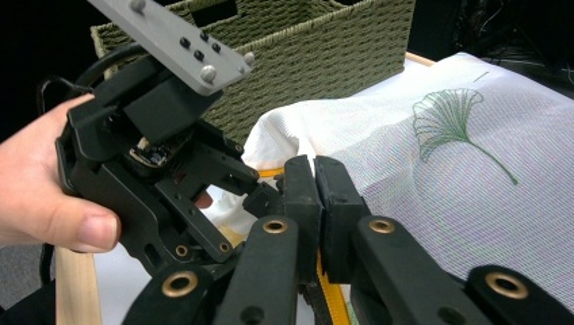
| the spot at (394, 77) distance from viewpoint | 17.0 inches |
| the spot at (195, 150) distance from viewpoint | 7.0 inches |
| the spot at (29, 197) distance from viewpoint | 5.3 inches |
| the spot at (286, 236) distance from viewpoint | 2.7 inches |
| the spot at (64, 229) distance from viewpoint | 5.0 inches |
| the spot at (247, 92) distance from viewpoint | 12.7 inches |
